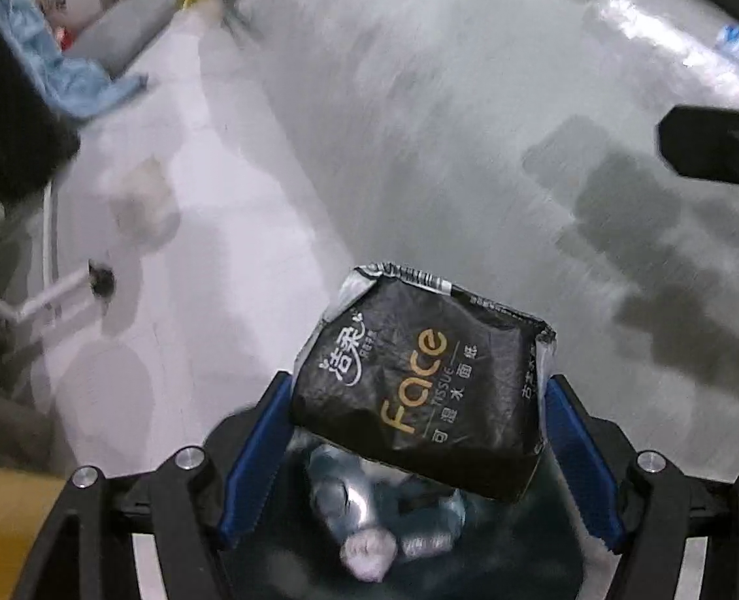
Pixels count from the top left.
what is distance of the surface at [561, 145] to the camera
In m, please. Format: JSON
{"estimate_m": 0.154}

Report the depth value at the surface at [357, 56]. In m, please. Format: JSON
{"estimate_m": 0.254}

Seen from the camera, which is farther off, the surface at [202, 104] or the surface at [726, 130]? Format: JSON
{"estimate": "surface at [202, 104]"}

